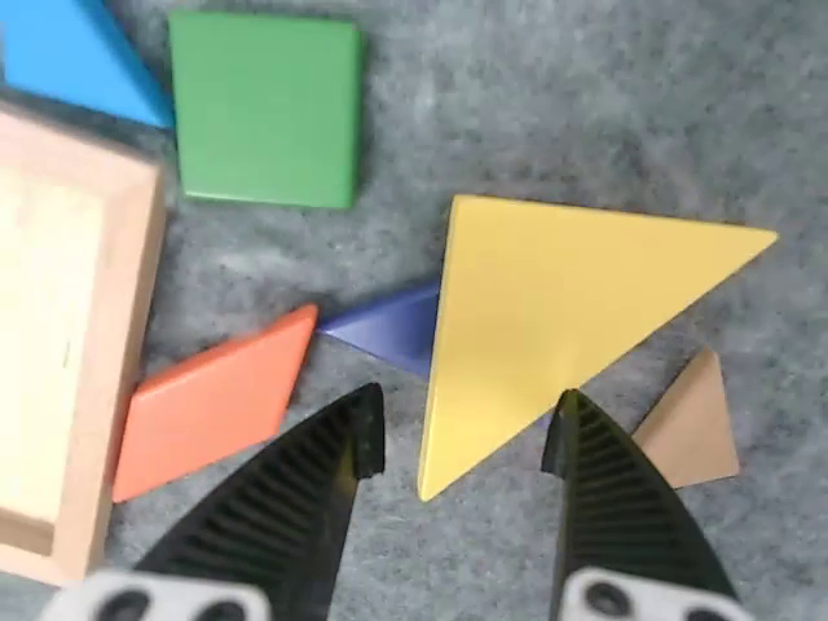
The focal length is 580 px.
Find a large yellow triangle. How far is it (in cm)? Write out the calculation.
Location: (555, 303)
Edges: (471, 195), (601, 370)
Span in the image = sqrt((601 - 471)^2 + (370 - 195)^2) = 218 px
Actual span ≈ 5.1 cm
Distance = focal length * actual span / span in the image = 580 * 5.1 / 218 = 13.6 cm
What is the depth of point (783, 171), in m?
0.13
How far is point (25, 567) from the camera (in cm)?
16.1
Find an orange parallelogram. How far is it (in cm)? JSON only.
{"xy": [208, 401], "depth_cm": 14.1}
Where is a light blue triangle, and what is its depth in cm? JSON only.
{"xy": [78, 60], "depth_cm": 11.4}
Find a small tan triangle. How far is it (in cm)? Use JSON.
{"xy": [694, 421], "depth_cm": 14.2}
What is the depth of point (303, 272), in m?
0.14
